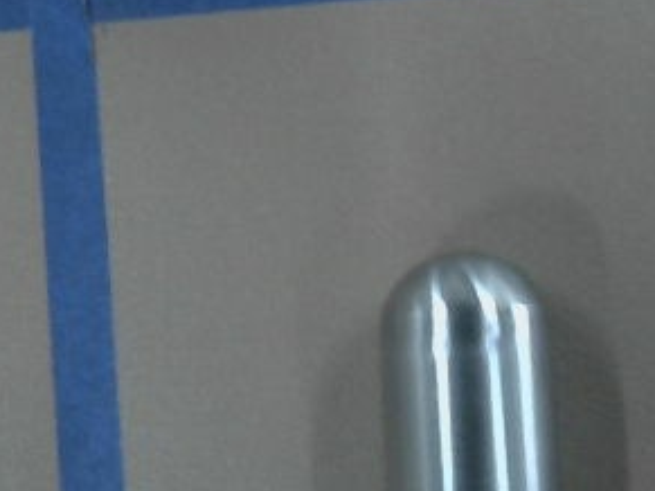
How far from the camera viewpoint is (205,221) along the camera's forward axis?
0.541 ft

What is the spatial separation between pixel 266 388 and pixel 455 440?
3.5 centimetres

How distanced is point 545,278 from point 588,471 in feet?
0.098

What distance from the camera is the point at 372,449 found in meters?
0.161

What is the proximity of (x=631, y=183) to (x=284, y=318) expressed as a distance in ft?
0.189

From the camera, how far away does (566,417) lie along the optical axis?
15.9cm

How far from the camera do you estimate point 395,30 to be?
163 millimetres

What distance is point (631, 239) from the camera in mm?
158

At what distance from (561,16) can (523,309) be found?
0.159 ft

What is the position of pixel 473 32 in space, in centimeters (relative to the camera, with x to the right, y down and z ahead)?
(2.3, -3.3, 16.2)

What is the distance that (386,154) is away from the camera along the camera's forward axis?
0.533ft

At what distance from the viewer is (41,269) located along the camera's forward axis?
0.167m

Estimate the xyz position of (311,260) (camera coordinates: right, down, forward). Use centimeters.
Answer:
(-0.2, 0.2, 16.3)

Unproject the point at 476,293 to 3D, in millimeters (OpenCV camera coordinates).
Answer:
(20, 7, 143)

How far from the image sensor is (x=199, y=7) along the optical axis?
0.166m

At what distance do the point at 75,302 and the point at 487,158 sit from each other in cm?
6.8

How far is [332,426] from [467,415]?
0.093 feet

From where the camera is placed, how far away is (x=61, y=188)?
0.167 m
